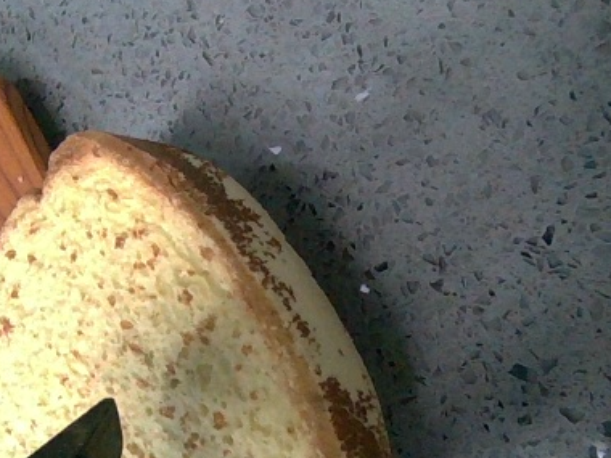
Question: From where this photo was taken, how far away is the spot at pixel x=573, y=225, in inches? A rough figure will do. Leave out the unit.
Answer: 4

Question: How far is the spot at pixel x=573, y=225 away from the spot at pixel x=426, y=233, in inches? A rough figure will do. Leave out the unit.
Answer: 1

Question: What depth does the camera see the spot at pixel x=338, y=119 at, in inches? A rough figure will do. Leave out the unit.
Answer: 5

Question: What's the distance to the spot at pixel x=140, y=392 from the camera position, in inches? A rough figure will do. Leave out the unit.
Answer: 5

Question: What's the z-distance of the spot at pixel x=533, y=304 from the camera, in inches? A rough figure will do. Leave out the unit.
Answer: 5

